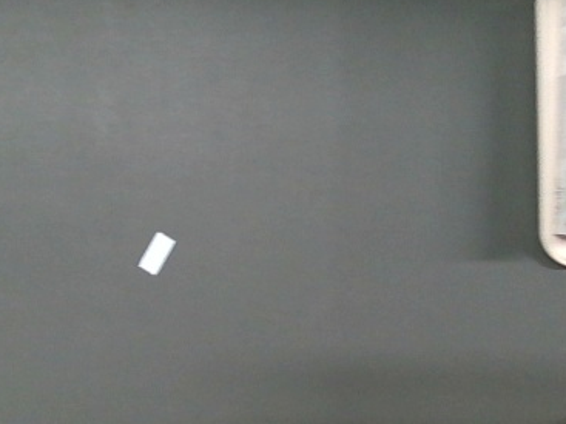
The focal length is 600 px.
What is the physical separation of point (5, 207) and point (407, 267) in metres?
0.383

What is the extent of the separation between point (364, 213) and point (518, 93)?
0.574 feet

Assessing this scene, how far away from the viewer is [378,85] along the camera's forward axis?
1.859 ft

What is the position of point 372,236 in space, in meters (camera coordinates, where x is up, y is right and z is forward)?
(-0.024, 0.082, 0.566)

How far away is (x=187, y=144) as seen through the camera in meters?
0.558

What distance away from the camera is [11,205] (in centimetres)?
54.9

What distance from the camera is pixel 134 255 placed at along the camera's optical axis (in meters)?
0.555

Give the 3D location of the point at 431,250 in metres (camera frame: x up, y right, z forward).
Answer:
(-0.037, 0.137, 0.569)

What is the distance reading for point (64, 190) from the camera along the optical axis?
552mm

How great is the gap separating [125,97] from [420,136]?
0.273 metres

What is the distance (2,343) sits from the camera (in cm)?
54.9

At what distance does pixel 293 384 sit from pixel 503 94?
1.080ft

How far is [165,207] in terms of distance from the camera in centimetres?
55.7

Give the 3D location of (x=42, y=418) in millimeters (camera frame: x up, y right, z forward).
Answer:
(-202, -235, 551)

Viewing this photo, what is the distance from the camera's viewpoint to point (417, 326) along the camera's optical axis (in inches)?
22.37

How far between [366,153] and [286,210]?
0.090 meters

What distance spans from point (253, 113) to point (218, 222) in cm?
10.6

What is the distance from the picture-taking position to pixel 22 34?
21.66 inches
